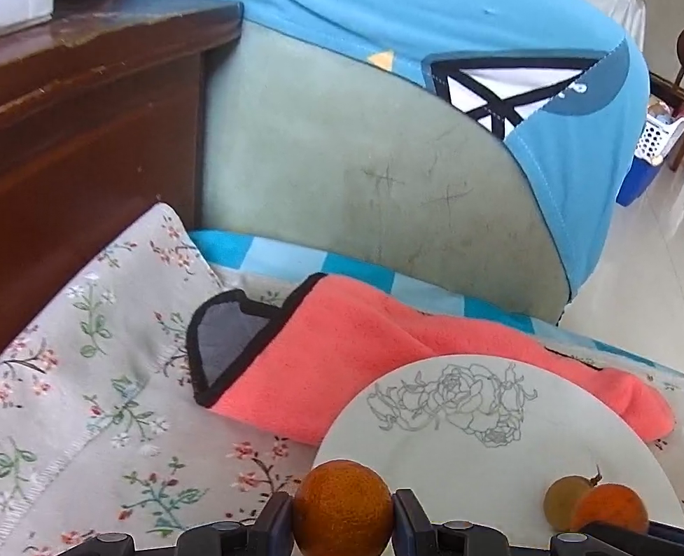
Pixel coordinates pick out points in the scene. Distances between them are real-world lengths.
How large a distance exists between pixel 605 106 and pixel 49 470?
0.387 m

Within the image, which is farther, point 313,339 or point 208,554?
point 313,339

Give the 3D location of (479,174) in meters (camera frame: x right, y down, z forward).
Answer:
(0.095, -0.075, 0.354)

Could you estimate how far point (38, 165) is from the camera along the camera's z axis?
0.745ft

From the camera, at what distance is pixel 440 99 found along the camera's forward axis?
13.28 inches

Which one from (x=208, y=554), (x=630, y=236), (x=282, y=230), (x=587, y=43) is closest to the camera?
(x=208, y=554)

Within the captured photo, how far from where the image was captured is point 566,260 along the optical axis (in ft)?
1.194

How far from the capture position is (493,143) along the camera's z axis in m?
0.340

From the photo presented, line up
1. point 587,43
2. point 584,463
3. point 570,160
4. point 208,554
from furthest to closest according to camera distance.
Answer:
point 570,160 → point 587,43 → point 584,463 → point 208,554

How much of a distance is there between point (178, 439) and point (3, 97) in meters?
0.183

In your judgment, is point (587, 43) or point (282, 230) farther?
point (282, 230)

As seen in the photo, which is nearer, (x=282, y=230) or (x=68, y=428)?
(x=68, y=428)

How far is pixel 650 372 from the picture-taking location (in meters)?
0.352

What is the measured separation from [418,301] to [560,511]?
0.199 metres

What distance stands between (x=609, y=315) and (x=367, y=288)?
0.885 meters

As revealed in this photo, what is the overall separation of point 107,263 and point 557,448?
0.910ft

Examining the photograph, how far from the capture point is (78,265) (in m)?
0.284

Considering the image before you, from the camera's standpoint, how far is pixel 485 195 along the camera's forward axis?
1.187 feet

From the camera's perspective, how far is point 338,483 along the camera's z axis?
5.07 inches

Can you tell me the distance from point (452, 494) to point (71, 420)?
7.60 inches

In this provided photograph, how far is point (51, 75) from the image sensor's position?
0.198m

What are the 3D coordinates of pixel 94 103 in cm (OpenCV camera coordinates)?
(-13.3, -10.1, 25.3)

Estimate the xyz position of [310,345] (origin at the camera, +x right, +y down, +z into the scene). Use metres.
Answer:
(-0.016, 0.034, 0.265)
